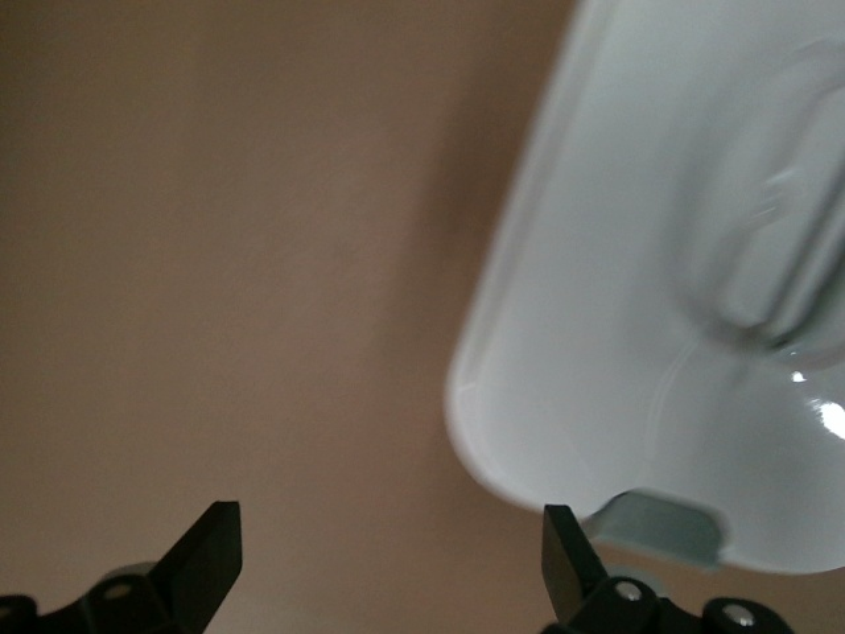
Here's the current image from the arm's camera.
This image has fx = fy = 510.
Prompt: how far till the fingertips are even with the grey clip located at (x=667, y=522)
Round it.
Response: I'd say 7 centimeters.

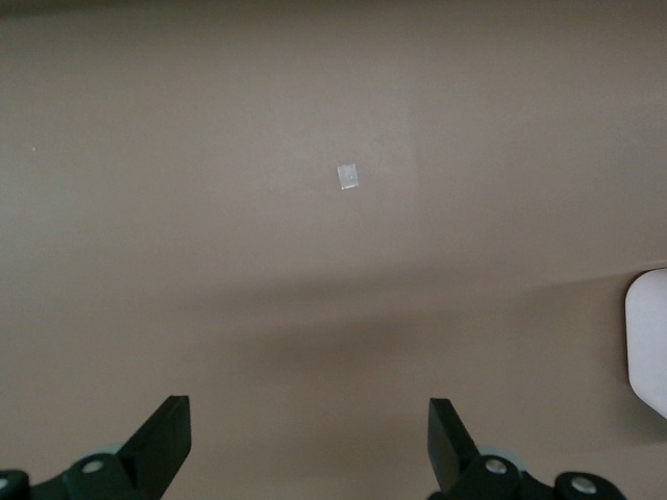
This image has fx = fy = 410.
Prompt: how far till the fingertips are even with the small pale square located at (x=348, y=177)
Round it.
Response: I'd say 35 centimeters.

